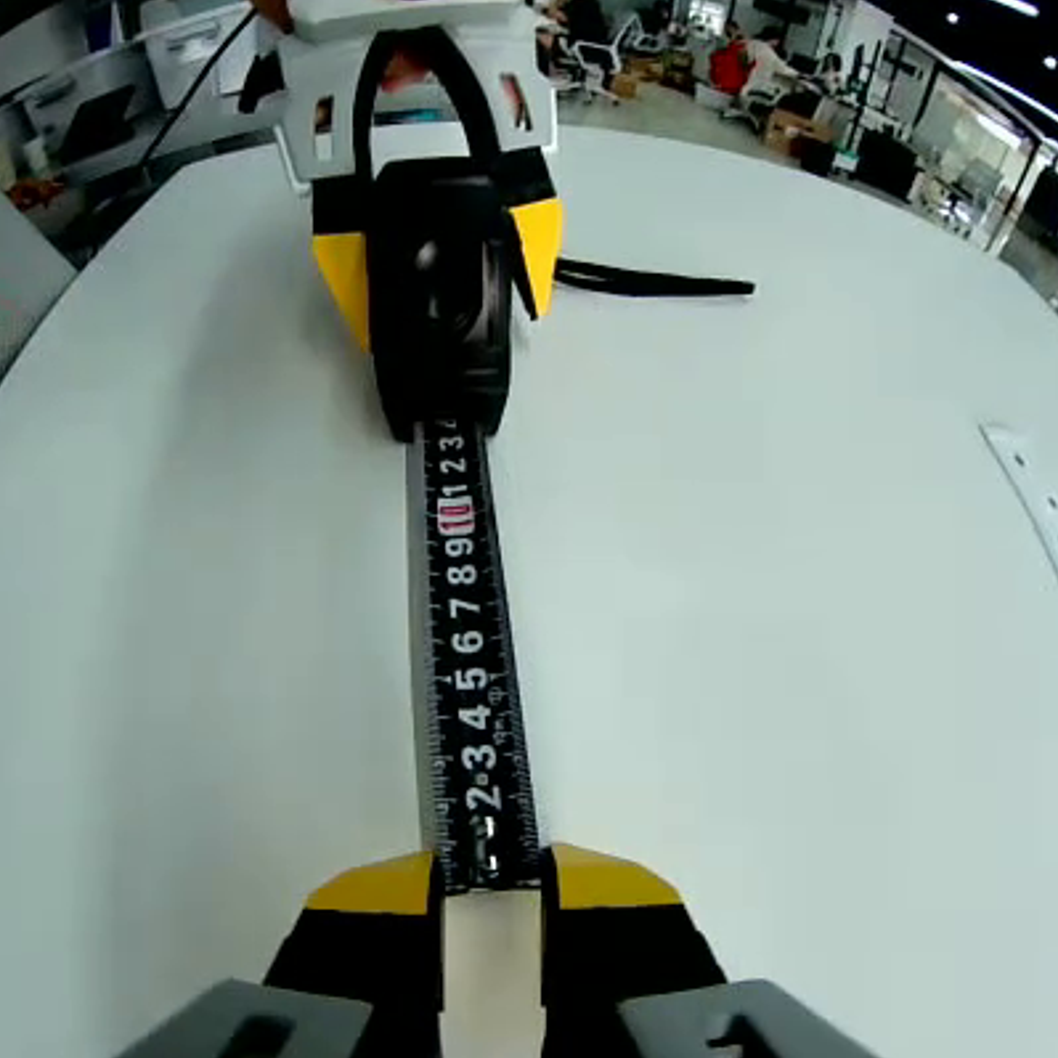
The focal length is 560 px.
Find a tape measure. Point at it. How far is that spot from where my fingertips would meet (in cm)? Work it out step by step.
Where the fingertips would meet: at (513, 848), depth ≈ 12.5 cm
Tape measure: at (478, 749), depth ≈ 13.0 cm
Forward = object depth − fingertip depth = 13.0 − 12.5 = 0.5 cm
Right of the fingertips ≈ -0.8 cm
Down from the fingertips ≈ -2.4 cm
Distance = √(forward² + right² + down²) = √(0.5² + (-0.8)² + (-2.4)²) = 2.6 cm
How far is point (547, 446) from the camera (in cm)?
19.1
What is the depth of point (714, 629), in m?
0.16
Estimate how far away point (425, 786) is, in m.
0.13
